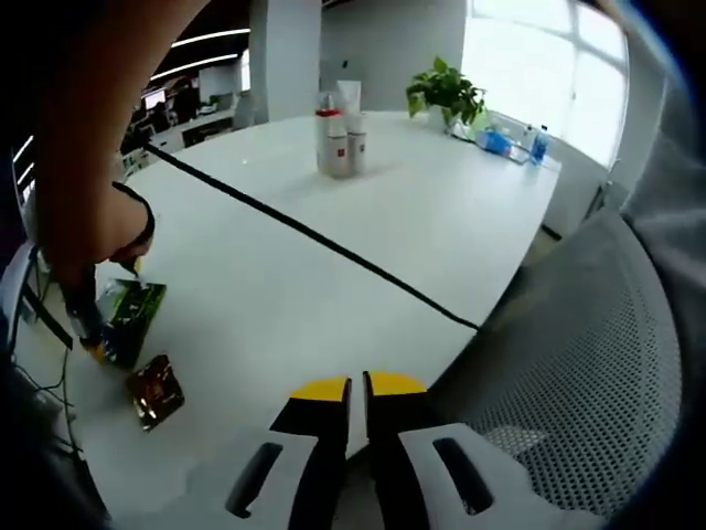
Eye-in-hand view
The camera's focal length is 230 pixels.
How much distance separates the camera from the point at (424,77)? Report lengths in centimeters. 82.1
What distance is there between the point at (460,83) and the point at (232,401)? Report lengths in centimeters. 126.1
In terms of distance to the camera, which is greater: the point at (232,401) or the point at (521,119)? point at (521,119)
